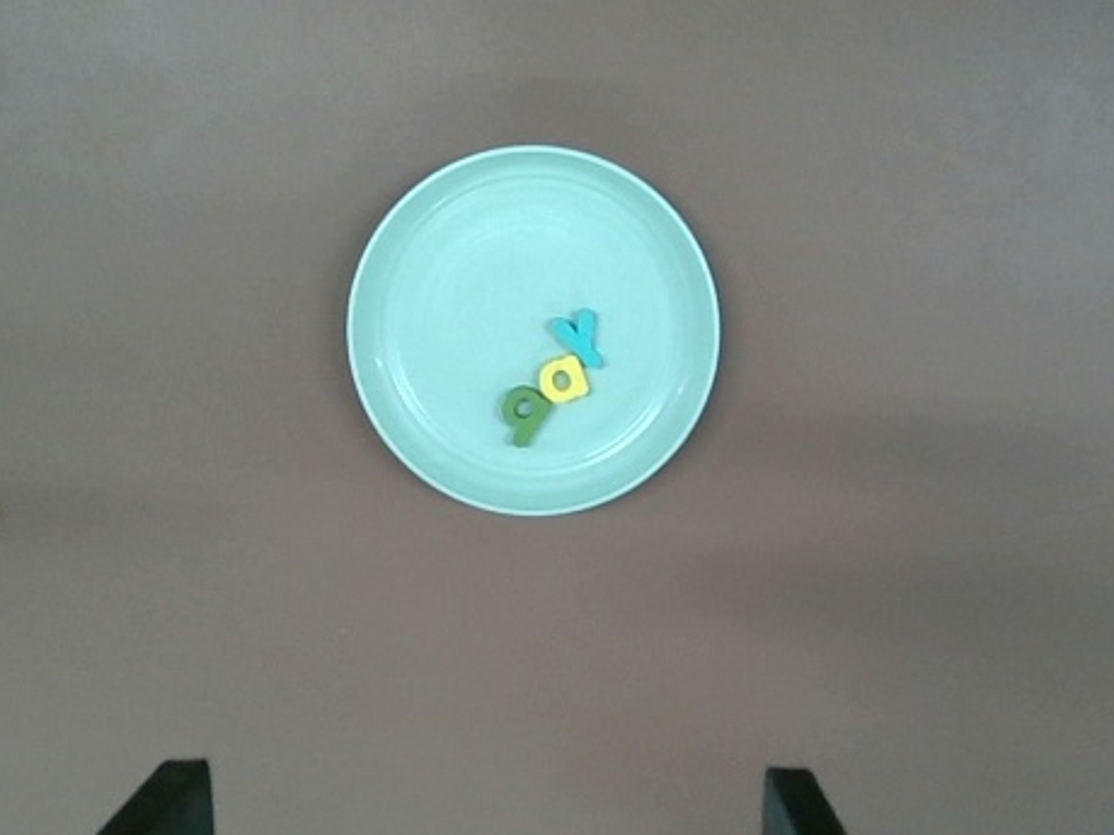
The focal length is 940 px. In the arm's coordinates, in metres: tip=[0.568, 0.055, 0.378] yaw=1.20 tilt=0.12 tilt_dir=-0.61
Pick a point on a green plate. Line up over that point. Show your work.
Green plate: at (429, 325)
Where the gripper would land: (549, 401)
Offset right in the image ~ -0.065 m
Offset up in the image ~ 0.044 m
Image right, in the arm's axes = (cos(yaw), sin(yaw)) = (cos(1.20), sin(1.20)) = (0.362, 0.932)
Image up, in the arm's axes = (-sin(yaw), cos(yaw)) = (-0.932, 0.362)
Move = offset right * image right + offset up * image up = -0.065 * (0.362, 0.932) + 0.044 * (-0.932, 0.362) = (-0.065, -0.045) m
Target = tip + move = (0.568, 0.055) + (-0.065, -0.045) = (0.503, 0.010) m
Length of the move = sqrt((-0.065)**2 + (-0.045)**2) = 0.079 m
Lined up before moving (within 0.02 m)? 0.079 >= 0.02, so no
